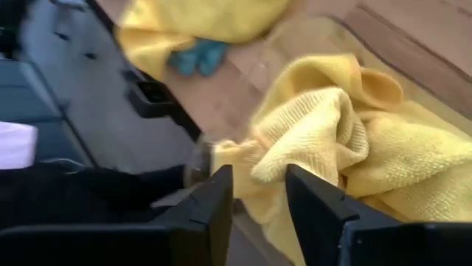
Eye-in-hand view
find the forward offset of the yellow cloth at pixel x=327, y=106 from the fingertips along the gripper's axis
~46 millimetres
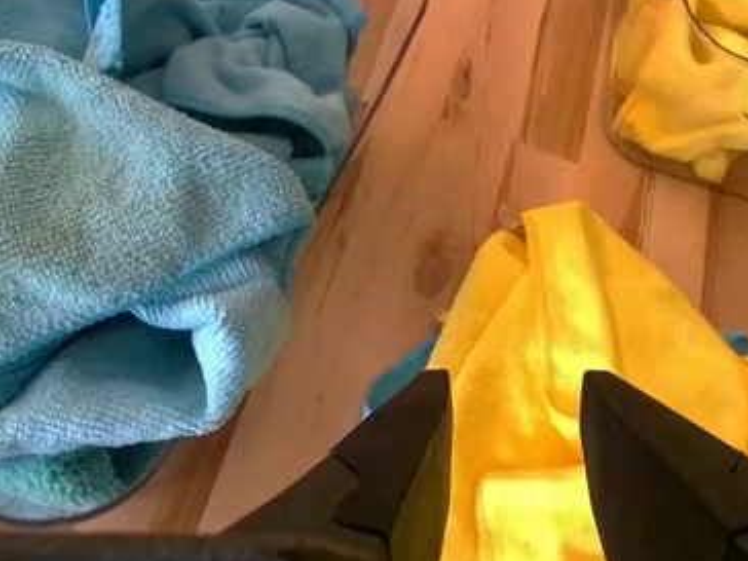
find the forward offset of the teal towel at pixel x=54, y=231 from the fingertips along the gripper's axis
~77 millimetres
